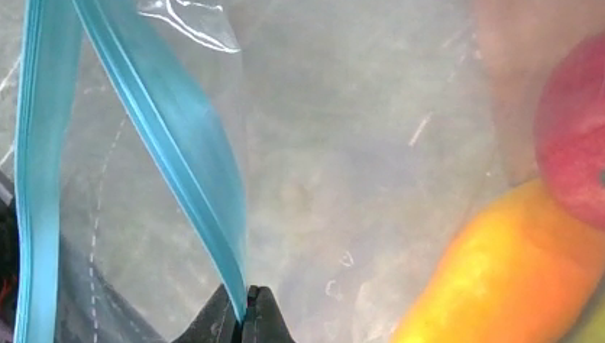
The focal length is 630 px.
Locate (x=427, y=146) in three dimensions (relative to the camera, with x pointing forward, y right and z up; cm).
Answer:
(33.9, 6.6, 1.2)

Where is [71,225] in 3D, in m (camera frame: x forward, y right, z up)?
(0.482, -0.182, -0.042)

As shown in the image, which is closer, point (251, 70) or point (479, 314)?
point (479, 314)

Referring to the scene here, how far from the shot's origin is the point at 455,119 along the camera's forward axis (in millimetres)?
333

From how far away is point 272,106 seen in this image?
39.4 cm

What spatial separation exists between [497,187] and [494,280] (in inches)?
3.32

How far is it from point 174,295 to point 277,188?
108 mm

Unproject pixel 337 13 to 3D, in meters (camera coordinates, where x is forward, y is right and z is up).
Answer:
(0.377, 0.020, 0.092)

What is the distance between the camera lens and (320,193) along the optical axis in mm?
370

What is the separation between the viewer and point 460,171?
328mm

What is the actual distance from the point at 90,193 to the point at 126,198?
0.040m

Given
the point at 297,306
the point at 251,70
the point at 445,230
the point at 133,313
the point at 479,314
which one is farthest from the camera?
the point at 133,313

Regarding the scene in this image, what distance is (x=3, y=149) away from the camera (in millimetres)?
543

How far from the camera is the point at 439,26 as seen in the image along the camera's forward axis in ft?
1.127

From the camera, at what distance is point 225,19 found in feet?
1.378

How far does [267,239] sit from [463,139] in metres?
0.132

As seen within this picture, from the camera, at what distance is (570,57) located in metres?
0.281

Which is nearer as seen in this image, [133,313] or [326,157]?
[326,157]

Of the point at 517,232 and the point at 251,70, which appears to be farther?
the point at 251,70

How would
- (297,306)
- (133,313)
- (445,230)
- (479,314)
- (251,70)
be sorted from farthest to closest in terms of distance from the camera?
(133,313) > (251,70) > (297,306) > (445,230) > (479,314)

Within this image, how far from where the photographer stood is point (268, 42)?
0.402m

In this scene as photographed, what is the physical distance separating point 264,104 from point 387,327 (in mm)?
156

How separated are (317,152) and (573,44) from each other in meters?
0.149
